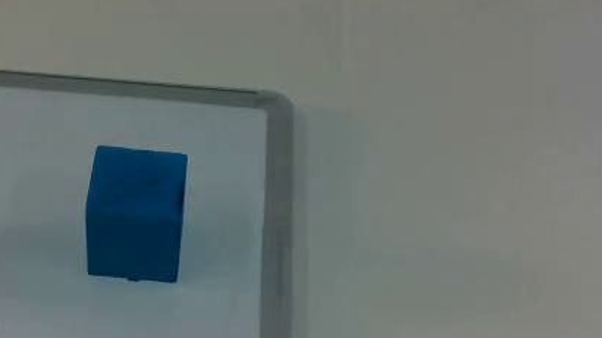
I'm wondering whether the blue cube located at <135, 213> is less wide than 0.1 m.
yes
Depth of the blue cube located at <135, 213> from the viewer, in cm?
Maybe 44.2 cm.
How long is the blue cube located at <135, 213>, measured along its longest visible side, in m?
Roughly 0.068 m at its longest.
